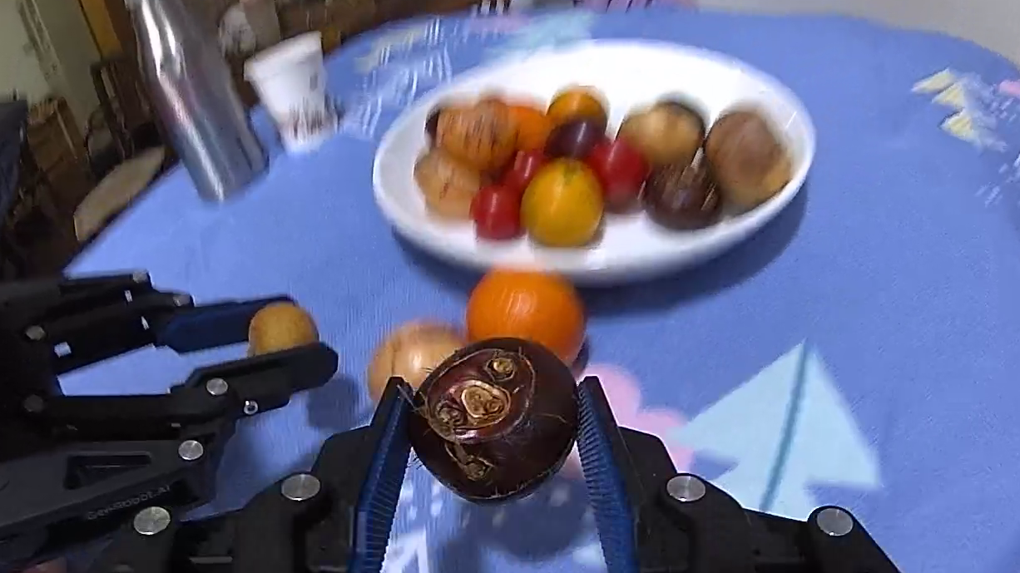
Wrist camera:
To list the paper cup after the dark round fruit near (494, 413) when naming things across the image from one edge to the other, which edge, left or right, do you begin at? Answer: Right
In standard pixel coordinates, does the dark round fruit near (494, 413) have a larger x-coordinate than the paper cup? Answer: Yes
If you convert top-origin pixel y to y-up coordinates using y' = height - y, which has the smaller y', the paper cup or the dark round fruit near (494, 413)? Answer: The dark round fruit
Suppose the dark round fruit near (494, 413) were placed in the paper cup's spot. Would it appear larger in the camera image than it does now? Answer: No
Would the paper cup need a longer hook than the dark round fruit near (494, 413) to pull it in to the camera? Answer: Yes
